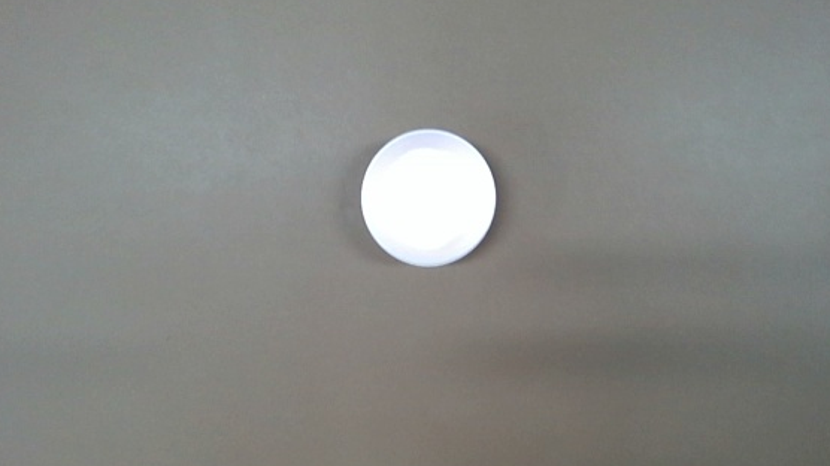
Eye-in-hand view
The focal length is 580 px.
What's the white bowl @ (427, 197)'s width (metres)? roughly 0.123 m
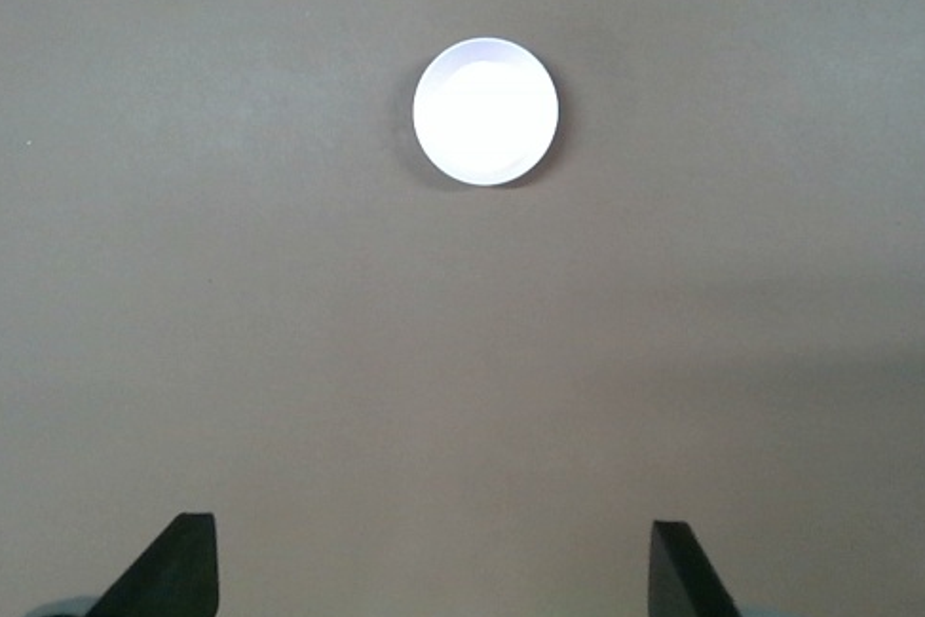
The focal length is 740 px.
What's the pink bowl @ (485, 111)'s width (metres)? roughly 0.123 m
